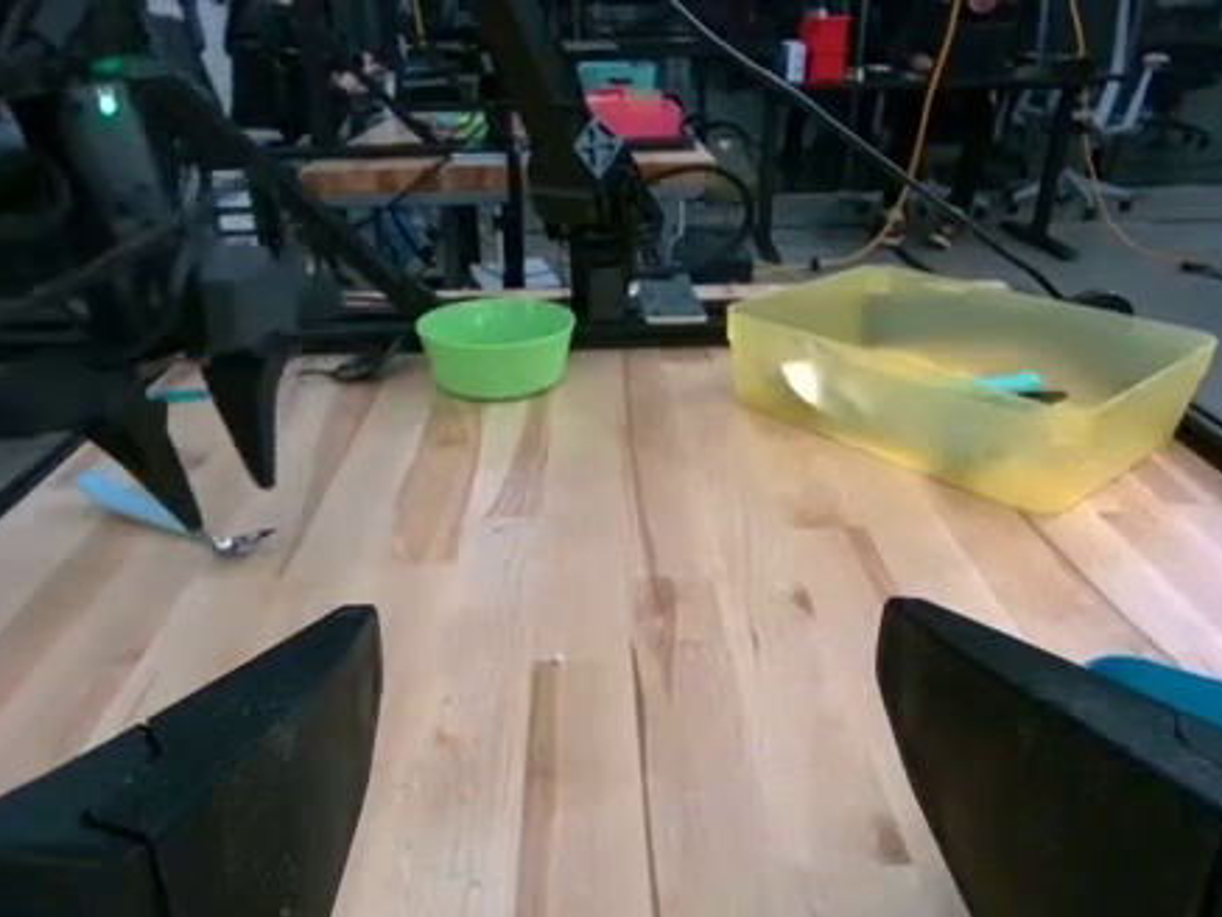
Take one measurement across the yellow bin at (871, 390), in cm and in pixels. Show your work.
Physical size ≈ 27.3 cm
Edge pixels: (730, 339), (1173, 433)
Apparent size = √((1173 - 730)² + (433 - 339)²) = 453 px
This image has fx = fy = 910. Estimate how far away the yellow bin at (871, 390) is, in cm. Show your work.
Distance = focal length × physical size / apparent size = 910 × 27.3 / 453 = 54.8 cm
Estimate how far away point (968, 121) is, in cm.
373.1
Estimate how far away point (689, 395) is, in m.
0.665
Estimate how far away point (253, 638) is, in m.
0.419
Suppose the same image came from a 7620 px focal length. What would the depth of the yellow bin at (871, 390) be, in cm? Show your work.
Distance = focal length × physical size / apparent size = 7620 × 27.3 / 453 = 459.2 cm
